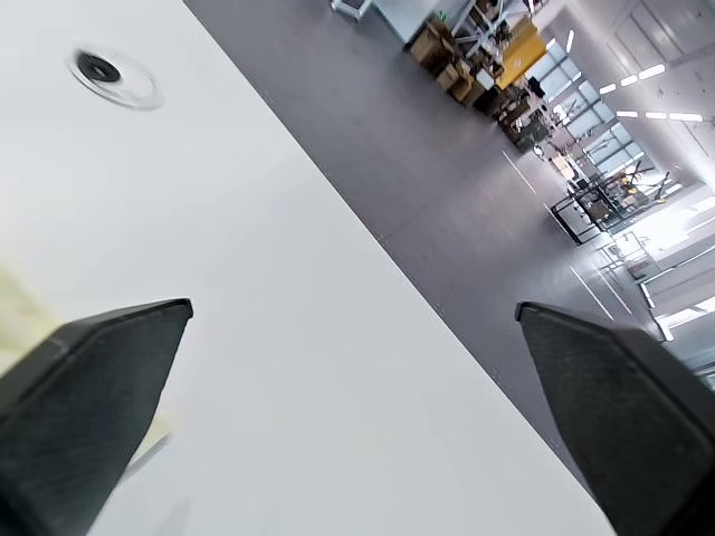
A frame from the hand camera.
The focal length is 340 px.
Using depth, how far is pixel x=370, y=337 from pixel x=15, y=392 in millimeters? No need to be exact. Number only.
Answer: 229
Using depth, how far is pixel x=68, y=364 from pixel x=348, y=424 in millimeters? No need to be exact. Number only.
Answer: 179
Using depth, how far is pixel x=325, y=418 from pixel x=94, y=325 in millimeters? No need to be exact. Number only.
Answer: 162
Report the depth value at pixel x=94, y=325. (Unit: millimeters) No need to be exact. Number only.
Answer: 65
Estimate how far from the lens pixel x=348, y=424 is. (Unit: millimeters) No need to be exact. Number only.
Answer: 214
